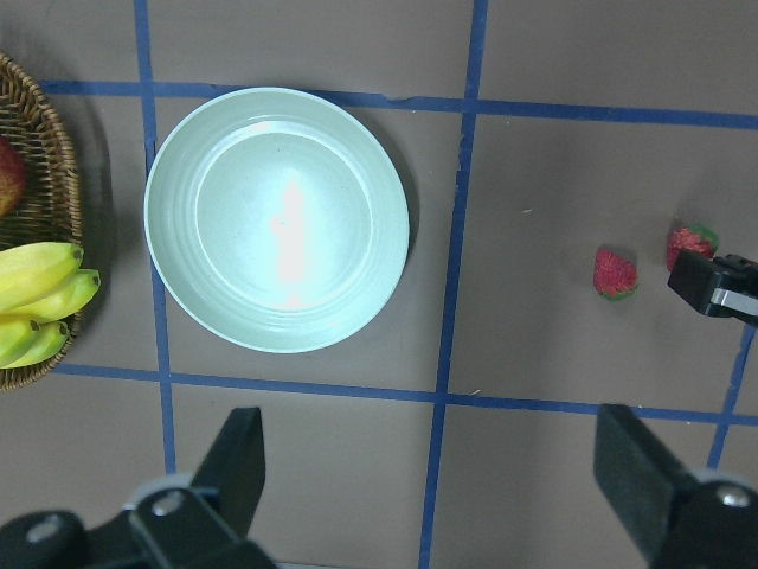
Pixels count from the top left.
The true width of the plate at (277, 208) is 0.194 m.
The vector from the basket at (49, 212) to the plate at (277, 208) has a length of 0.180 m.
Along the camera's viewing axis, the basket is 0.430 m out.
